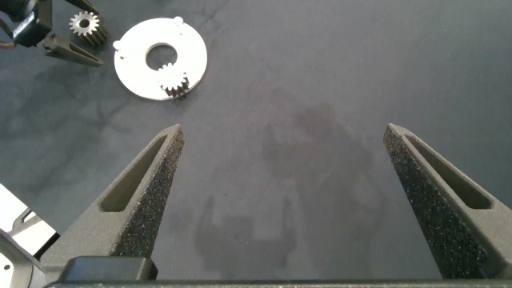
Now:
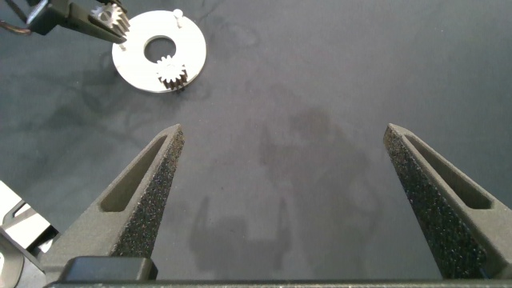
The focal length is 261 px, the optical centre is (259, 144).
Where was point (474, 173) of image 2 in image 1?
[480, 174]
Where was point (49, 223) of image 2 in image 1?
[54, 229]
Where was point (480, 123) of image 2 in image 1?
[485, 123]
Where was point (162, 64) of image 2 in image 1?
[164, 72]
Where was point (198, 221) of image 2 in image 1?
[203, 227]
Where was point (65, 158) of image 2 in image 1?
[70, 167]
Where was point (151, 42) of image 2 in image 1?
[153, 50]
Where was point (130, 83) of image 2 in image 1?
[132, 91]
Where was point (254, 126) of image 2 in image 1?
[256, 131]
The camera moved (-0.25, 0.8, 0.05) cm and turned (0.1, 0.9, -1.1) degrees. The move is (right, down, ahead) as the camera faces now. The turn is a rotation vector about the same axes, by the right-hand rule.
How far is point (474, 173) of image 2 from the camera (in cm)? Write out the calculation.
In image 1: (480, 174)
Lens distortion: small
Corrected for the turn = (480, 174) rotated by (-0.1, -0.9, 1.1) degrees = (472, 178)
Parallax in y = 178 - 173 = 5 px, too small to triangulate
Estimated depth: about 40.0 cm
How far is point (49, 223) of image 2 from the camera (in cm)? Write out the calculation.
In image 1: (54, 229)
Lens distortion: small
Corrected for the turn = (54, 229) rotated by (-0.1, -0.9, 1.1) degrees = (46, 227)
Parallax in y = 227 - 223 = 4 px, too small to triangulate
Estimated depth: about 34.4 cm
